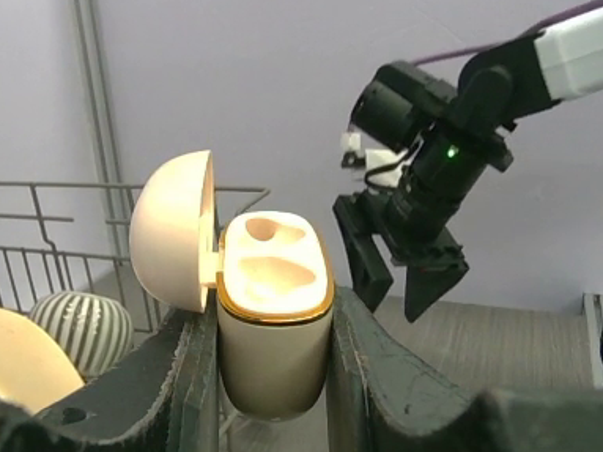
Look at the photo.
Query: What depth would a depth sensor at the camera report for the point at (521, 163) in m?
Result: Measured from the camera, the point at (521, 163) is 0.795 m away.
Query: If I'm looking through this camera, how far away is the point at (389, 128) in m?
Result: By my estimate, the point at (389, 128) is 0.524 m from the camera.
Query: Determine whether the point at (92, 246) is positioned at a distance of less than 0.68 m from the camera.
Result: No
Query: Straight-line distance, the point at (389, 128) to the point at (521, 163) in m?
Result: The distance separating the point at (389, 128) and the point at (521, 163) is roughly 0.341 m.
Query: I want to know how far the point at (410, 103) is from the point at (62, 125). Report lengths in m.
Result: The 3D distance between the point at (410, 103) and the point at (62, 125) comes to 0.601 m.
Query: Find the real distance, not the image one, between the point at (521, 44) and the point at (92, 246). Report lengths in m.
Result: Going straight from the point at (521, 44) to the point at (92, 246) covers 0.760 m.
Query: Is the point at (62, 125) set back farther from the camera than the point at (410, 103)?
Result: Yes
